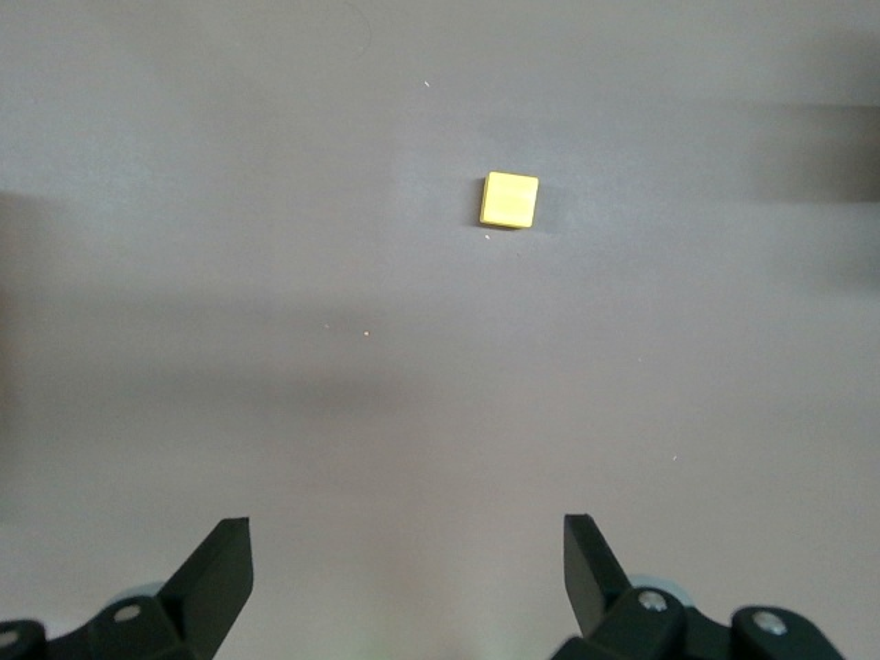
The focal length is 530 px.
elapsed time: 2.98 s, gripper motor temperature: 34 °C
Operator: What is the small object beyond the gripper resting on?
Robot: It is resting on a plain grey surface.
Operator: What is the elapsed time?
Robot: 2.98 s
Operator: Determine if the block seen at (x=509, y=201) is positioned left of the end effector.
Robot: No.
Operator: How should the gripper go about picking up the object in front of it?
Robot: Centre the open fingers around it, then close them gently on two opposite sides.
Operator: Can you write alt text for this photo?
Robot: A small yellow block sits on a grey surface, with two black gripper fingers at the bottom of the view.
